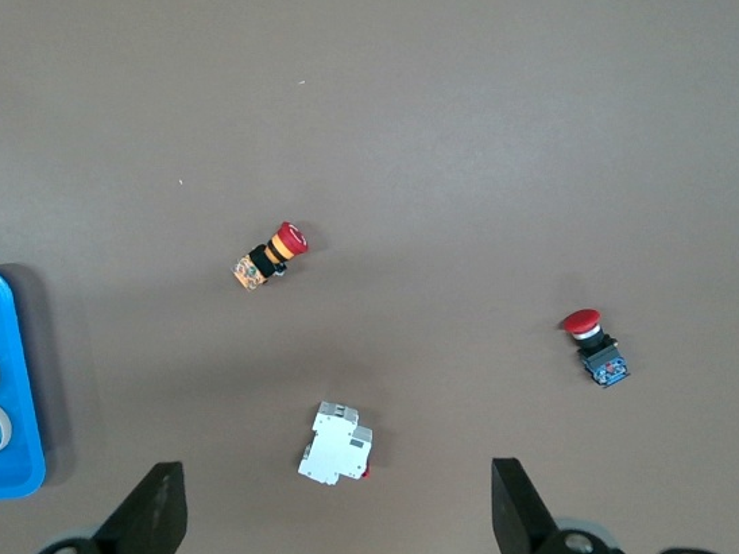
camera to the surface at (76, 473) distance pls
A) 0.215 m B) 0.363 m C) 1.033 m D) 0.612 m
D

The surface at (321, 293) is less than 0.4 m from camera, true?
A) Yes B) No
B

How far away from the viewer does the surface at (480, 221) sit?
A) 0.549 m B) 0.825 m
A

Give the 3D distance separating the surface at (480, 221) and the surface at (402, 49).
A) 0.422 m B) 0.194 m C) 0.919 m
B

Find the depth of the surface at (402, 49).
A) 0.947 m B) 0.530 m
B

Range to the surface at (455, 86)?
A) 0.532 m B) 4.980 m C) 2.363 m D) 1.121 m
A

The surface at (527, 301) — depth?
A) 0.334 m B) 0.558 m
B

